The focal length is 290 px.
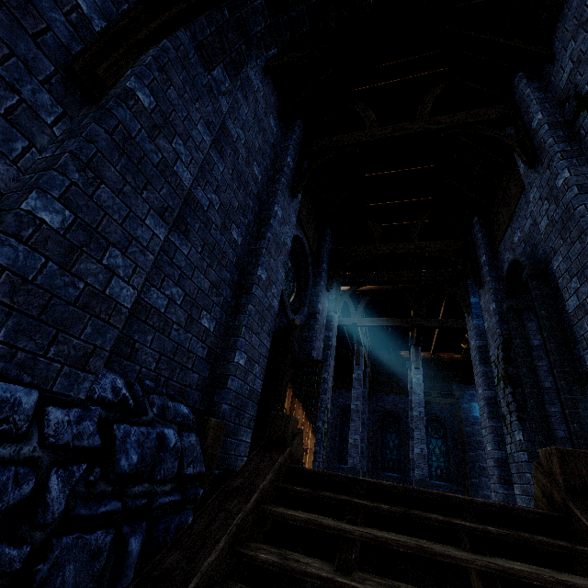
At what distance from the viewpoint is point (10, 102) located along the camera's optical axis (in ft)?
5.62

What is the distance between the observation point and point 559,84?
191 inches

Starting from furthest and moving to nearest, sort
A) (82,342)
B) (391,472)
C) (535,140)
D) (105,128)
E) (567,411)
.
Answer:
(391,472), (535,140), (567,411), (105,128), (82,342)

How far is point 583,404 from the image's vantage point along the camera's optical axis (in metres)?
4.18

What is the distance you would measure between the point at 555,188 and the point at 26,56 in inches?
243

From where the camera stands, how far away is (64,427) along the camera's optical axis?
1815mm

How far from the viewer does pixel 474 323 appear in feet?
30.2

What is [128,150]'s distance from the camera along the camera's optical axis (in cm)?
247

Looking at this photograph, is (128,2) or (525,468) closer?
(128,2)

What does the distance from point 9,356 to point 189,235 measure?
89.0 inches

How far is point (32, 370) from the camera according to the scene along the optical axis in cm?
180

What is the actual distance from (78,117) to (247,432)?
4.17 meters

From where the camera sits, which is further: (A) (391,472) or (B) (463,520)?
(A) (391,472)

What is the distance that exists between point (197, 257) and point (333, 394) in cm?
2192

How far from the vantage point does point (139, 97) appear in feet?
8.48

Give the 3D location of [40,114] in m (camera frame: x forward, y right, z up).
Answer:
(1.86, -1.60, 1.14)

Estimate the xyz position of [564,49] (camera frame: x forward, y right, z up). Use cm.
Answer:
(467, 430, 389)

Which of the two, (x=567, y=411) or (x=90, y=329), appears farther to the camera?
(x=567, y=411)

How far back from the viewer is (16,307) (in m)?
1.72

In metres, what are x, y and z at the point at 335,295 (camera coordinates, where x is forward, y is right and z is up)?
(11.20, 1.59, -0.05)

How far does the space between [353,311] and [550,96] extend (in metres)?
11.0

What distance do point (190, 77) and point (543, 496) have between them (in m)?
5.80

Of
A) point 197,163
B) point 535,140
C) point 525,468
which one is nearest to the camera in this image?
point 197,163
